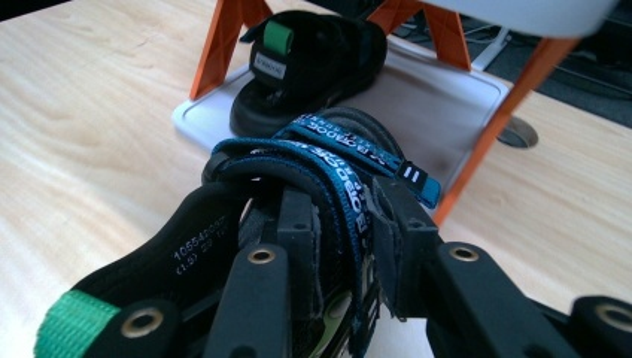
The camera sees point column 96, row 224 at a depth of 22.8 centimeters.
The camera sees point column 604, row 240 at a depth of 24.4 centimeters.
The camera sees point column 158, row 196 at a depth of 24.6 centimeters.
